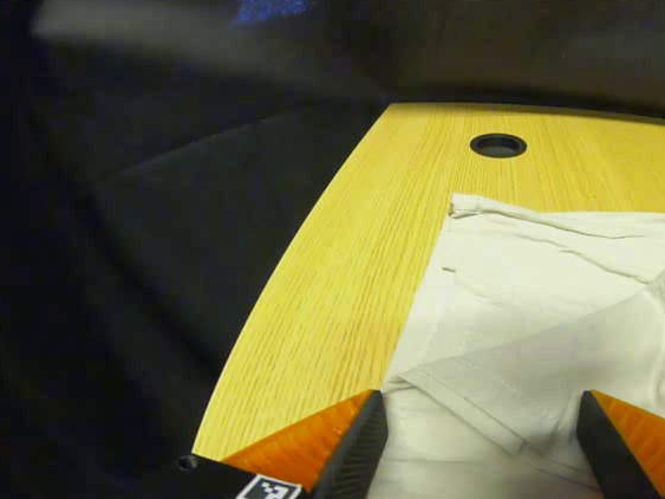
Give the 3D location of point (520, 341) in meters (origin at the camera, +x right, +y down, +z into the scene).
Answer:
(0.082, 0.048, 0.150)

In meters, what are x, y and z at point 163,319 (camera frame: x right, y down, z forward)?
(-0.251, 0.106, 0.497)

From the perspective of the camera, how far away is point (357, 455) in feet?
0.360

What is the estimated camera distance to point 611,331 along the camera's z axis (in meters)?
0.134

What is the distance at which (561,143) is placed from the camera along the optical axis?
29.9 cm

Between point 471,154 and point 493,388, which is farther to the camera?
point 471,154

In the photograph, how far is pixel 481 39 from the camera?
312mm

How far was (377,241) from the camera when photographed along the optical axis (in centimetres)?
24.3

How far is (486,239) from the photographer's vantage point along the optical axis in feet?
0.694

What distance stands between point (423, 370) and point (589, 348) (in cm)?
7.7

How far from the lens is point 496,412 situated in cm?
12.8

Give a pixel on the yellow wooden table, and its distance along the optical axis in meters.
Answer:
[341,285], 0.219 meters

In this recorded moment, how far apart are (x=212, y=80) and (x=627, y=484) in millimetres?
481

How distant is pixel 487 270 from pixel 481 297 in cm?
2.2

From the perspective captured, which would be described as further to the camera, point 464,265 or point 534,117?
point 534,117

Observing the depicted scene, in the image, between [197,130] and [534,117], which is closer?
[534,117]

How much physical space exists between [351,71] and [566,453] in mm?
420

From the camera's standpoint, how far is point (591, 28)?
0.256m
